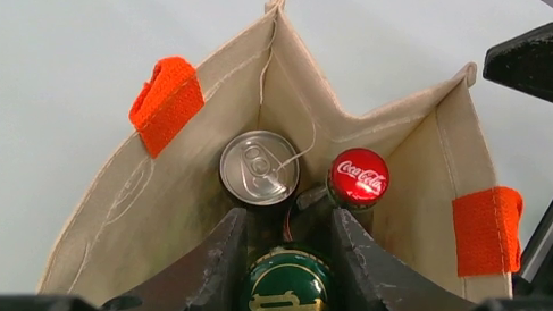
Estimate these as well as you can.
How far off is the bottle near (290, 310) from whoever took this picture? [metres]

roughly 0.105 m

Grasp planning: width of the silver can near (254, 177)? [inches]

roughly 2.1 in

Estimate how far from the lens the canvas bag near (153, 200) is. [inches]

roughly 9.5 in

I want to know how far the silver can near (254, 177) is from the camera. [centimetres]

roughly 29.8 cm

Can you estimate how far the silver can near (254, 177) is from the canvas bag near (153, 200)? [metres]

roughly 0.077 m

